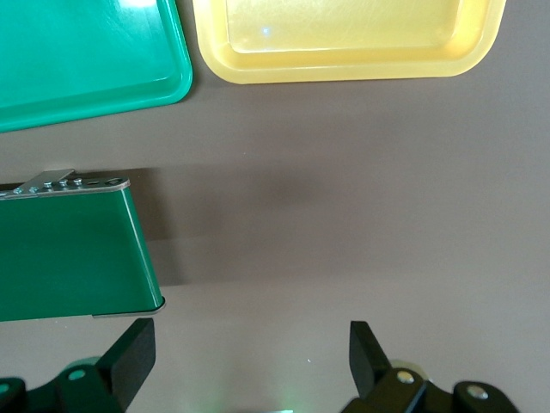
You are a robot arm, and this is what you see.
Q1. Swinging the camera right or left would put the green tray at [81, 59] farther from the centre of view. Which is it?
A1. right

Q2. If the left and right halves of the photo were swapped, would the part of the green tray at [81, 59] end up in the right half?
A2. yes

